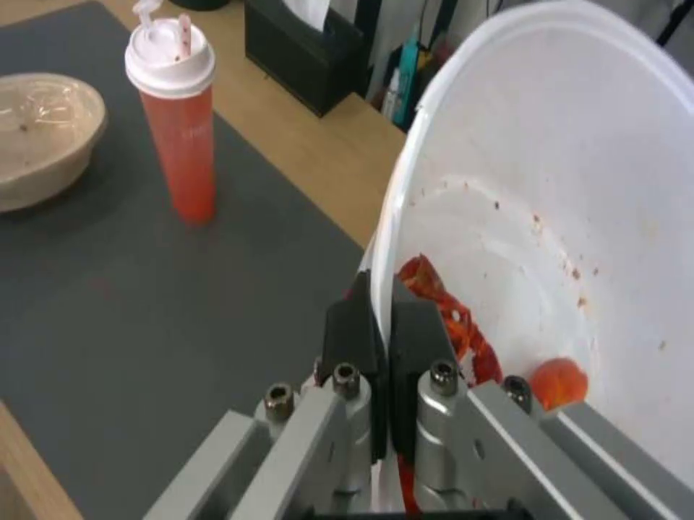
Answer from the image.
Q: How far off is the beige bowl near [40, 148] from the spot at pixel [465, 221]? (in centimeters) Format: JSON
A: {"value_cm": 58.1}
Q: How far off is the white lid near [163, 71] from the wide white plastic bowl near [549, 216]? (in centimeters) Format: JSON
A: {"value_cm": 36.3}
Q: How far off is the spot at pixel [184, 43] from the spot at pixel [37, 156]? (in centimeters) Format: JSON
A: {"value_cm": 29.9}
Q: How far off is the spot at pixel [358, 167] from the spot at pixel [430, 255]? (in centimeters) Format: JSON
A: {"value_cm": 47.4}
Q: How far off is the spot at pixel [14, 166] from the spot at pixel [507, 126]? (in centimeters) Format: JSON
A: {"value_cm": 60.6}
